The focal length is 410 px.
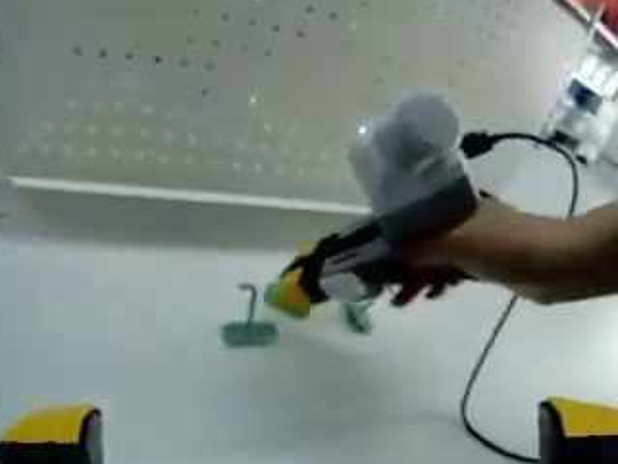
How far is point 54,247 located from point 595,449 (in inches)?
15.44

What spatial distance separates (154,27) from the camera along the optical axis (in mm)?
315

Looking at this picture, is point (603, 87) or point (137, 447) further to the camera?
point (603, 87)

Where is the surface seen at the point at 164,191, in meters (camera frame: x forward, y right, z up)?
(0.430, -0.159, 0.044)

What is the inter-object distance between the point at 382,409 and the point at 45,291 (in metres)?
0.290

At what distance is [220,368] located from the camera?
0.958ft

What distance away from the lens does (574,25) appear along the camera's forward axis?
0.448 metres

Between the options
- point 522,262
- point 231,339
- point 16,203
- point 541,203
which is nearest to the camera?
point 522,262

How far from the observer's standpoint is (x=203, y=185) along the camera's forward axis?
0.442m

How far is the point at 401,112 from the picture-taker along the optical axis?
21.3cm

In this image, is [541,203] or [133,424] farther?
[541,203]

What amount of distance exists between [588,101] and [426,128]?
14.889 feet

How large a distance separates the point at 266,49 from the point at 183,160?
0.144 m

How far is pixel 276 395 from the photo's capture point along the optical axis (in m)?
0.289

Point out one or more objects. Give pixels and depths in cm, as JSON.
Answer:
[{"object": "small green plastic hook", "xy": [249, 328], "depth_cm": 33.0}, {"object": "white counter", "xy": [156, 451], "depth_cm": 22.3}, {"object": "white perforated pegboard panel", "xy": [214, 37], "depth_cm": 34.0}]

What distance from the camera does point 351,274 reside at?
0.267 m

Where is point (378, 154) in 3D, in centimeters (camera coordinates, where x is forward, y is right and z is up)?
(23.2, 4.0, 4.4)

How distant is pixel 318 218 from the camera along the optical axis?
50.0 cm
